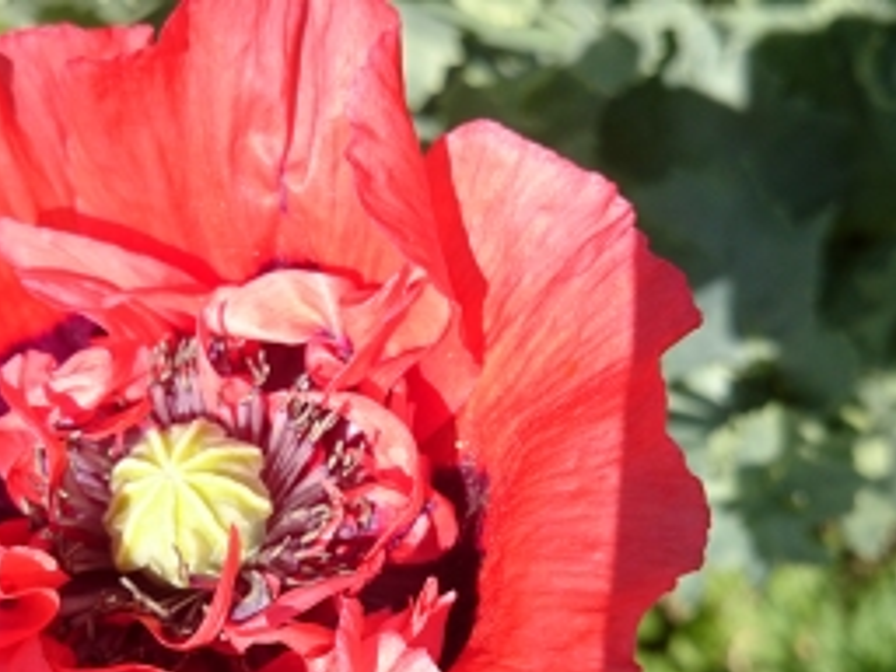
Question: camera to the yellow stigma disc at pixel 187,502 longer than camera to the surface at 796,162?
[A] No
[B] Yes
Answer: A

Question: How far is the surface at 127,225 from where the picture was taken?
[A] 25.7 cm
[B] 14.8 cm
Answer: A

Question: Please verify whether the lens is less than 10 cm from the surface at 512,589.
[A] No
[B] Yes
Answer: A

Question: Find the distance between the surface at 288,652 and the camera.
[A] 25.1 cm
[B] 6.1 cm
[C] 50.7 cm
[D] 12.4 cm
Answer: A

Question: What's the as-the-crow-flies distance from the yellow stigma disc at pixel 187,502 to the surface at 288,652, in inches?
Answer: 0.7 in

